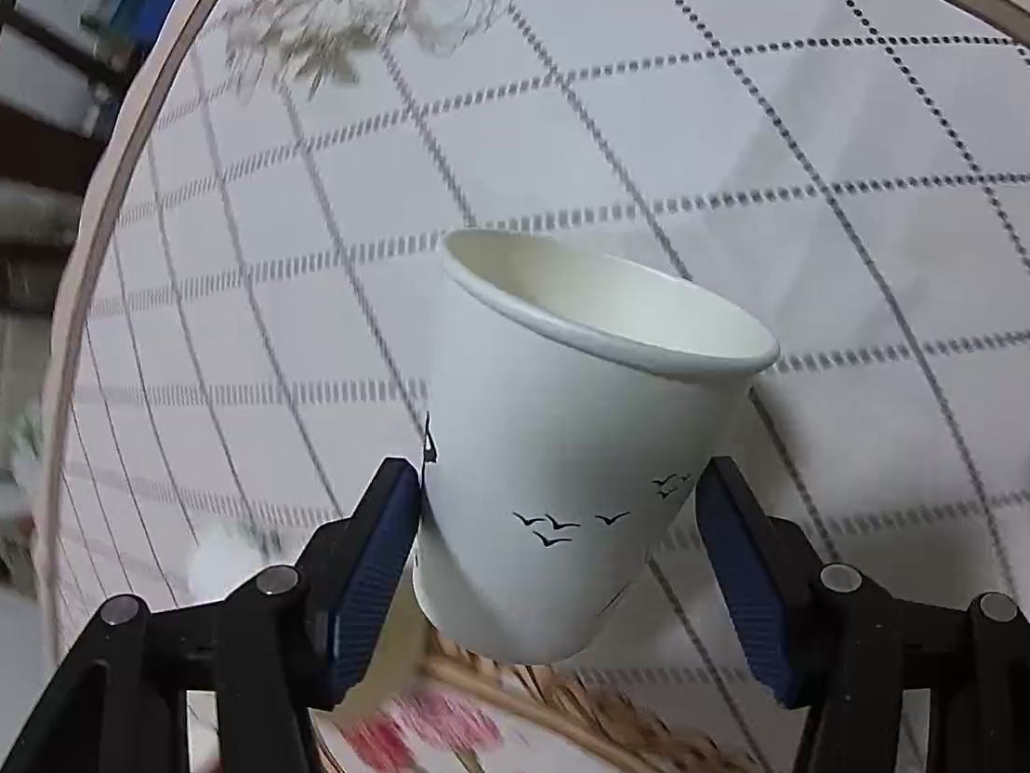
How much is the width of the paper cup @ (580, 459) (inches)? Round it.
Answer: About 2 inches, judging by the image.
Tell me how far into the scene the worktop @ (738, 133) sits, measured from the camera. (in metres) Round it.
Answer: 0.18 metres.
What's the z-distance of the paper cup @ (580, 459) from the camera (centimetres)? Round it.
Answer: Its depth is about 9 centimetres.
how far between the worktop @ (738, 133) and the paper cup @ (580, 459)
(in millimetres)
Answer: 142 millimetres or so.
